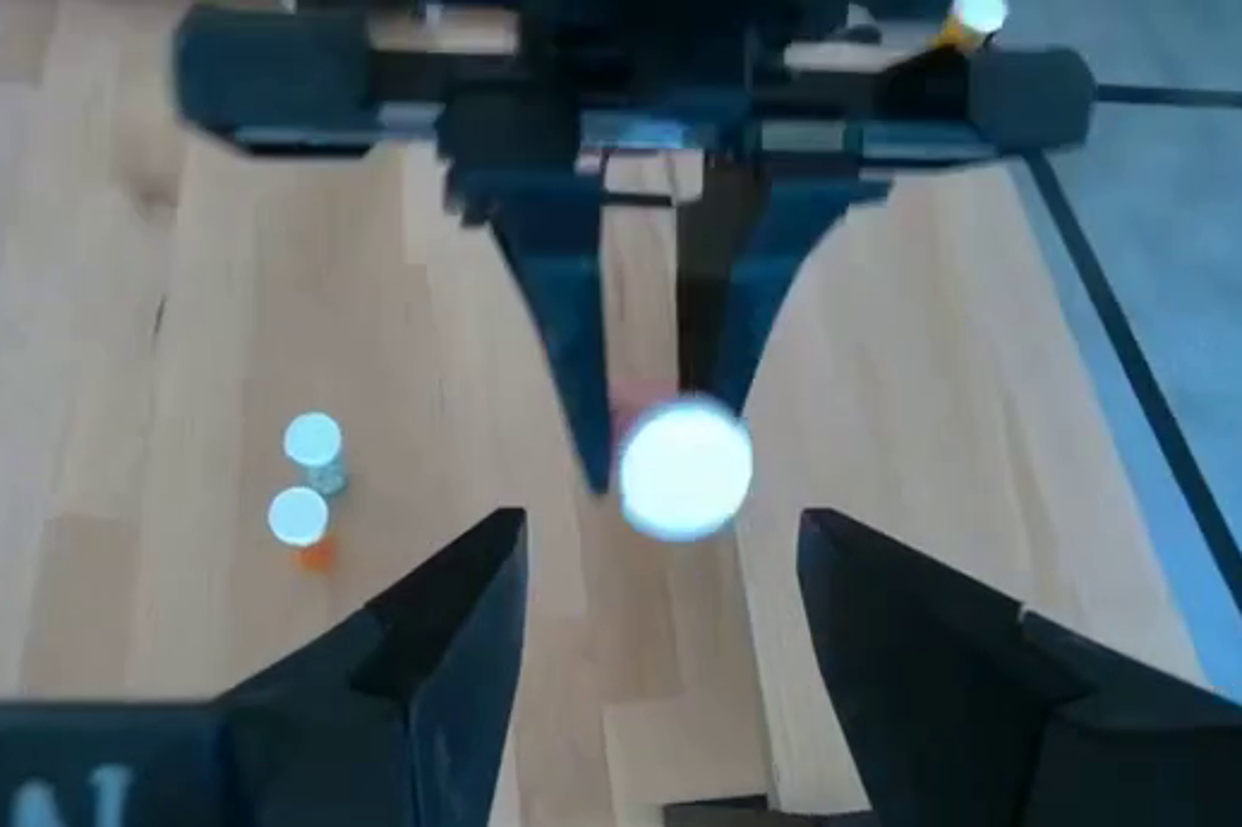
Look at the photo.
Input: the white cap @ x=684, y=459, width
1. 4.3 centimeters
2. 1.0 centimeters
3. 1.6 centimeters
4. 2.6 centimeters
Output: 4.
Input: Say the depth of the white cap @ x=684, y=459.
1. 15.0 centimeters
2. 27.0 centimeters
3. 8.3 centimeters
4. 4.6 centimeters
Output: 1.
